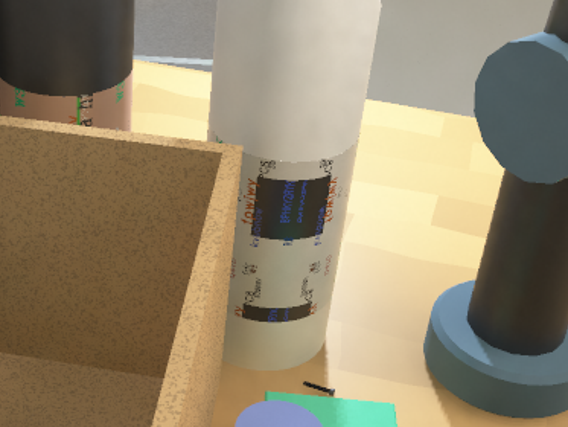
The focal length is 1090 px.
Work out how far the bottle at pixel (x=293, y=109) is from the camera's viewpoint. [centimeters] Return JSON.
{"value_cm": 59.0}
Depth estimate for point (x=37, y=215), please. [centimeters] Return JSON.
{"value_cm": 61.3}
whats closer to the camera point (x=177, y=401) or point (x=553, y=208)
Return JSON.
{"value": "point (x=177, y=401)"}
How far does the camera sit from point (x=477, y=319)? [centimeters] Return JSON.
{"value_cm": 68.9}
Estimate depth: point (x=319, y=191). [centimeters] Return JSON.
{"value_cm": 62.6}
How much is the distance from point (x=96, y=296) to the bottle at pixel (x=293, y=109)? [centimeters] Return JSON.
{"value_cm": 16.4}
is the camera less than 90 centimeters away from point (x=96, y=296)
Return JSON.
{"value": true}
